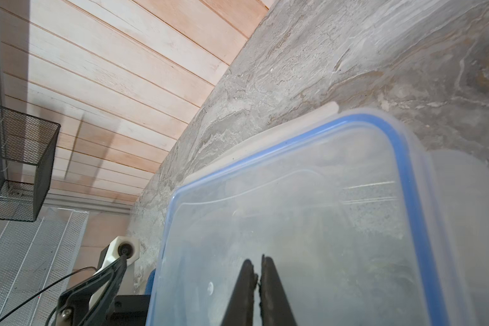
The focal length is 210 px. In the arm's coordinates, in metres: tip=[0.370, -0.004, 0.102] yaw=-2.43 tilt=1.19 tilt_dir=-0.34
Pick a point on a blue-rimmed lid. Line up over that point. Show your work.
Blue-rimmed lid: at (349, 294)
Spot straight below the gripper: (368, 270)
Offset right in the image ≈ -0.017 m
Offset up in the image ≈ -0.014 m
Image right, in the arm's axes = (cos(yaw), sin(yaw)) = (cos(-2.43), sin(-2.43)) = (-0.757, -0.653)
Image up, in the arm's axes = (-sin(yaw), cos(yaw)) = (0.653, -0.757)
Move = offset right × image right + offset up × image up = -0.017 × (-0.757, -0.653) + (-0.014) × (0.653, -0.757) = (0.004, 0.022) m
Goal = tip + move = (0.370, -0.004) + (0.004, 0.022) = (0.374, 0.018) m
Length of the move = √(0.004² + 0.022²) = 0.022 m
Lined up already (within 0.02 m)? 0.022 ≥ 0.02, so no
